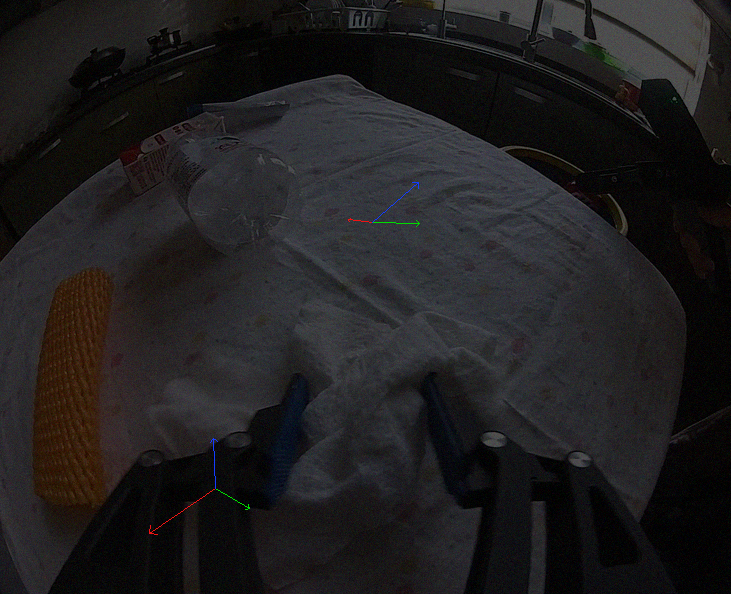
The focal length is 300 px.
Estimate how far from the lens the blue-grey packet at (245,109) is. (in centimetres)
It's about 28.6 cm away.
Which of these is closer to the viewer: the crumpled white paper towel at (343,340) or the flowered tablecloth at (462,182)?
That's the crumpled white paper towel.
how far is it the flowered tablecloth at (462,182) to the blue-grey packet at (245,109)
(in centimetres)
About 25.9 cm apart.
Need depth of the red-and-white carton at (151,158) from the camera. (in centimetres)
It's 21.3 cm away.
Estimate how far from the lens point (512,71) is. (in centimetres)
About 53.2 cm.
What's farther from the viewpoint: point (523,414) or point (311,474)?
Point (523,414) lies farther out.
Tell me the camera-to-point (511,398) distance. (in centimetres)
Close to 12.5 cm.
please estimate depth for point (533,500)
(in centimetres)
Roughly 6.0 cm from the viewpoint.
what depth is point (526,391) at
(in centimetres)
12.7 cm from the camera.
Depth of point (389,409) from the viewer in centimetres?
It's roughly 10.2 cm from the lens.
